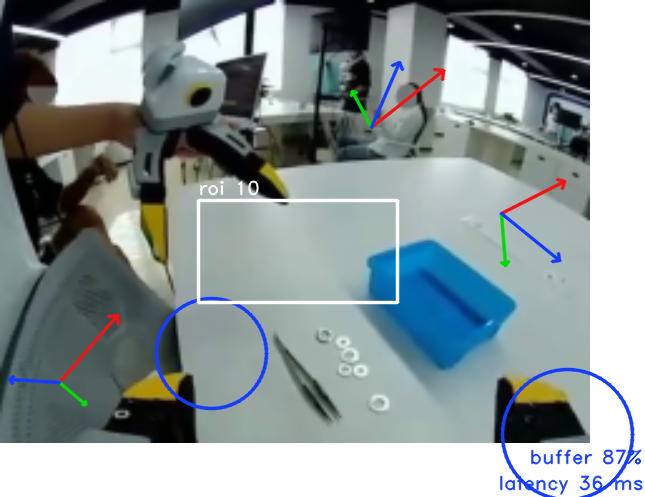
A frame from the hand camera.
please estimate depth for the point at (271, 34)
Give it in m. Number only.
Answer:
3.5
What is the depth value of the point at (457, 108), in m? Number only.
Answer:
4.4
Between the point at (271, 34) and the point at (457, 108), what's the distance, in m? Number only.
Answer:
3.5
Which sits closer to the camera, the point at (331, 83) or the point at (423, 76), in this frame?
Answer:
point at (331, 83)
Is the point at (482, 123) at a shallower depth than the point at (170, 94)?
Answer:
no
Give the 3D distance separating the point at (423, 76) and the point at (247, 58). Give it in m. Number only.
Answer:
3.9
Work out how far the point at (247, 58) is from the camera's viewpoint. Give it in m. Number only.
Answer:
0.8
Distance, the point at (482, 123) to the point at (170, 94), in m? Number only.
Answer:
3.7
